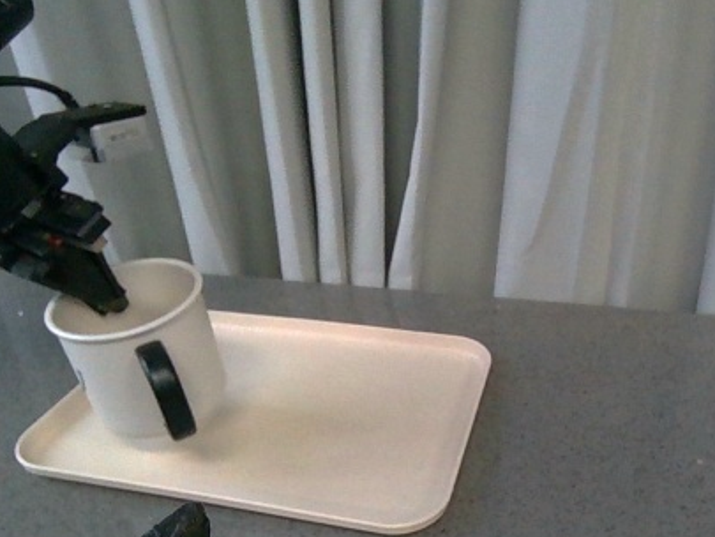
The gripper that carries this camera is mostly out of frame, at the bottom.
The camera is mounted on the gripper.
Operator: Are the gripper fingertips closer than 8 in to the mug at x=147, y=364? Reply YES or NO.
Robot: NO.
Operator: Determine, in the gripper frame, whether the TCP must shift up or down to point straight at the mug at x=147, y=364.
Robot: Down.
